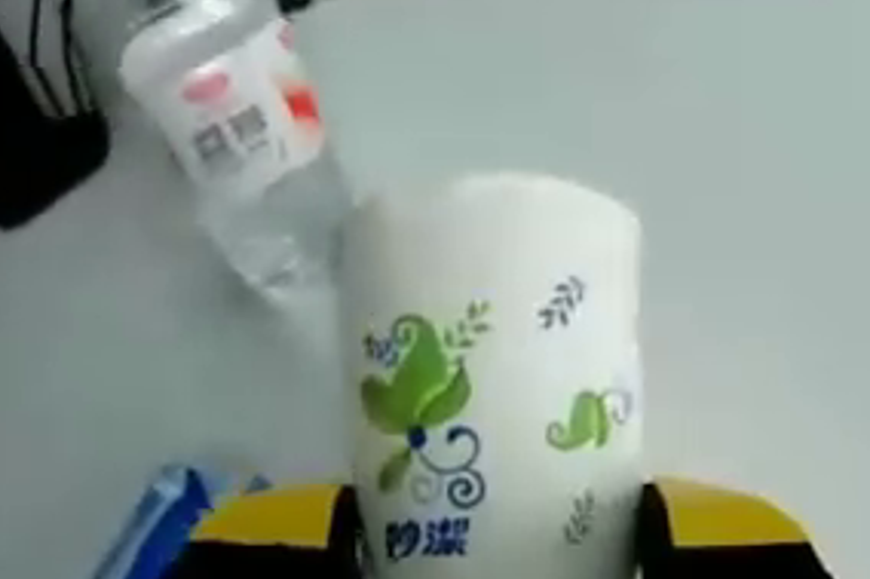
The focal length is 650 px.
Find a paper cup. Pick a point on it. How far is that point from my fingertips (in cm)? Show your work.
Where the fingertips would meet: pixel (533, 460), depth: about 12.8 cm
Paper cup: pixel (485, 289), depth: about 10.8 cm
Ahead = object depth - fingertip depth = 10.8 - 12.8 = -2.0 cm
Right of the fingertips: about -1.0 cm
Down from the fingertips: about -4.0 cm
Straight-line distance = sqrt(ahead^2 + right^2 + down^2) = sqrt((-2.0)^2 + (-1.0)^2 + (-4.0)^2) = 4.6 cm
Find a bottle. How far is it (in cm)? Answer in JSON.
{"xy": [212, 68], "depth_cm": 17.2}
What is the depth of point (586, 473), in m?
0.098
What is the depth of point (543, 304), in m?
0.109
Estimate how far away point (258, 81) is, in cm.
18.4
